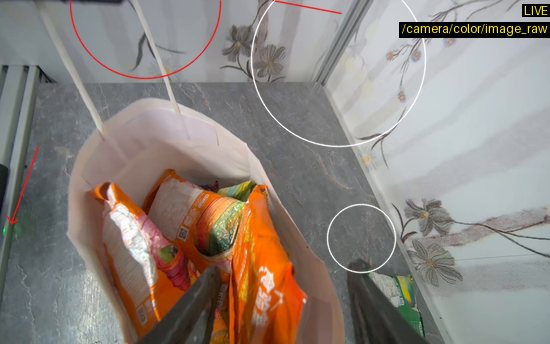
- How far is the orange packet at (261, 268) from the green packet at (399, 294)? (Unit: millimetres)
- Between the orange packet at (261, 268) and the green packet at (399, 294), the distance is 433 mm.
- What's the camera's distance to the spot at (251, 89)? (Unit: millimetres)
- Relative to the camera, the spot at (251, 89) sits at a depth of 566 mm.
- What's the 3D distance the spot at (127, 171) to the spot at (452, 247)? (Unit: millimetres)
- The distance separating the spot at (127, 171) and the spot at (452, 247) is roughly 595 mm.
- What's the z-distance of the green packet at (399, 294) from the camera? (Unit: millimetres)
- The distance from the camera to the green packet at (399, 294) is 396 mm.
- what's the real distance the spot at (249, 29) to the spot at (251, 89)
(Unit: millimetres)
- The direct distance between the spot at (249, 29) and the spot at (251, 89) works out to 135 mm.
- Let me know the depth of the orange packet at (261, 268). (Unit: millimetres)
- The orange packet at (261, 268) is at a depth of 101 mm.
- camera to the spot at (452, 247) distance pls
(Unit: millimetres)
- The spot at (452, 247) appears at a camera distance of 426 mm.
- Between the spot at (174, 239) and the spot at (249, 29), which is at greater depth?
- Of the spot at (174, 239) and the spot at (249, 29), the one farther from the camera is the spot at (249, 29).
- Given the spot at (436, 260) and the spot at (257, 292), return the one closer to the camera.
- Out of the spot at (436, 260) and the spot at (257, 292), closest to the camera is the spot at (257, 292).
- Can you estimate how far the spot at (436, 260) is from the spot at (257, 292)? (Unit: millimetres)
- In the real scene, the spot at (257, 292) and the spot at (436, 260) are separated by 538 mm, point to point.
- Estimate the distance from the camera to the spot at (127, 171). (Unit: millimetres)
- The distance from the camera to the spot at (127, 171) is 185 mm.
